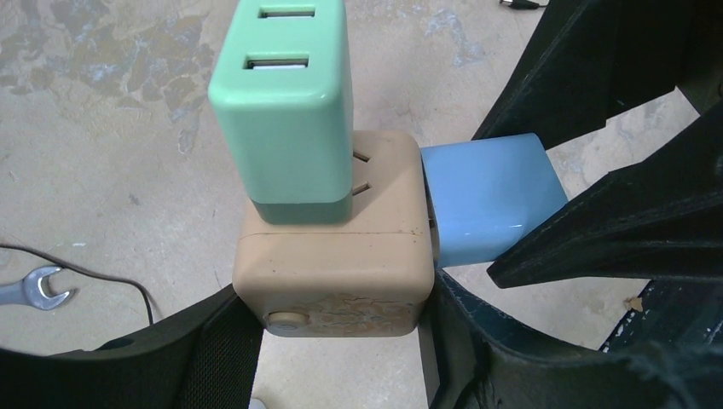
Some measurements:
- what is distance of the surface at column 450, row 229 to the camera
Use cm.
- about 11.1 cm
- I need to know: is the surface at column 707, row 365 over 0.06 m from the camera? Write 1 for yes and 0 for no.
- 0
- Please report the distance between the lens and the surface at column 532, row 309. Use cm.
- about 30.4 cm
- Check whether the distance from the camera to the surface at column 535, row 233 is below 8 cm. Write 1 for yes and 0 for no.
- 0
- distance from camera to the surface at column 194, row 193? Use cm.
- about 29.0 cm
